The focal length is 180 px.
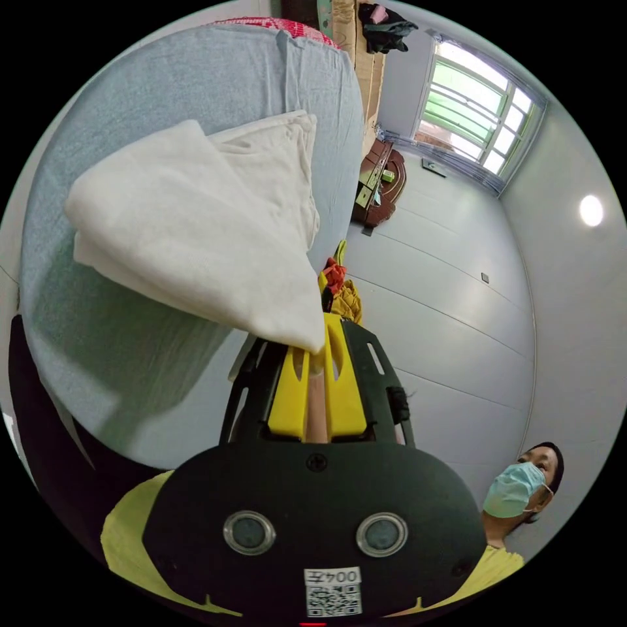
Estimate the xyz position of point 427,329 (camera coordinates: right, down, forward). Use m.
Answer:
(1.067, 0.090, 1.580)

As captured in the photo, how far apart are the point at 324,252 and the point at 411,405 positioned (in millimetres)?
1406

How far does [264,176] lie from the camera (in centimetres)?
23.6

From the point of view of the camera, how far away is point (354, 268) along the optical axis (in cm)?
178.8

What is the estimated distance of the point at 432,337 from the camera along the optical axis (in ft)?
5.103

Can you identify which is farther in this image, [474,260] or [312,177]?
[474,260]

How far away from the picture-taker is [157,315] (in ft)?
0.567

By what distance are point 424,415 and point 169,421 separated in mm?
1771

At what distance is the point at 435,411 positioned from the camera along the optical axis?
52.45 inches

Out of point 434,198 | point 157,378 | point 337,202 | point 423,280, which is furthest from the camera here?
point 434,198

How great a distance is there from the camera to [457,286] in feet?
5.674

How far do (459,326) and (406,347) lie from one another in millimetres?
705

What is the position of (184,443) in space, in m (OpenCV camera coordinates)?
(-0.281, 0.263, 0.278)

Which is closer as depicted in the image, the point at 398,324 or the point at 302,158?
the point at 302,158

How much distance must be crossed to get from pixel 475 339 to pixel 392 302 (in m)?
1.054

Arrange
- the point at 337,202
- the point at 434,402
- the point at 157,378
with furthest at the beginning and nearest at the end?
the point at 434,402 > the point at 337,202 > the point at 157,378

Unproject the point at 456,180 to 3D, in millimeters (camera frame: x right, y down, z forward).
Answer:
(2900, -2869, 2439)

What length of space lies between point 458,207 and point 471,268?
51.73 inches

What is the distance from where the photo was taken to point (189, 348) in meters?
0.251

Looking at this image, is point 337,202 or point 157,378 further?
point 337,202

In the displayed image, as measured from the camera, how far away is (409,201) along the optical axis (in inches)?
84.34

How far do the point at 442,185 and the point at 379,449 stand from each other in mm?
4053

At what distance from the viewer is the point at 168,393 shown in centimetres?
22.1
